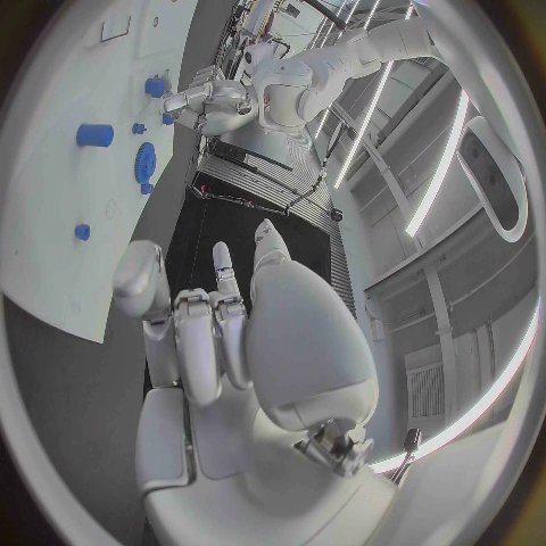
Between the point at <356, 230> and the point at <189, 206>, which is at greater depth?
the point at <356, 230>

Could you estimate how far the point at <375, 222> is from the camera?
around 264.5cm

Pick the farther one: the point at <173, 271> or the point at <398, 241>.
the point at <398, 241>

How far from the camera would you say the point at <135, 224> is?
around 23.1cm

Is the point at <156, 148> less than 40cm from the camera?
yes

